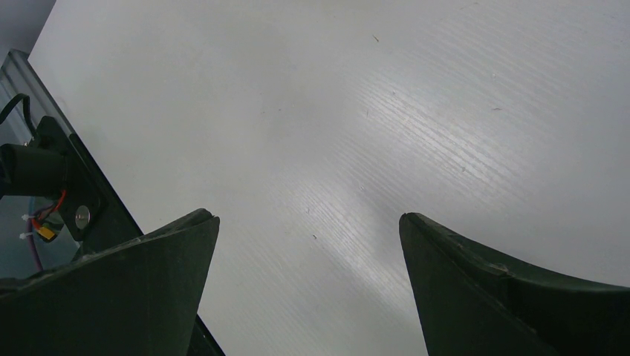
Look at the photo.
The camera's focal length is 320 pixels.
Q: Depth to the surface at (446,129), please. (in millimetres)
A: About 230 mm.
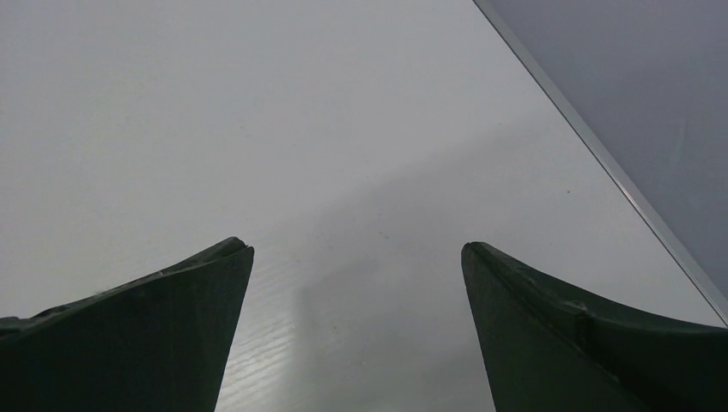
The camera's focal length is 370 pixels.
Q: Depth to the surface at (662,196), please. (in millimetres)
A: About 232 mm.
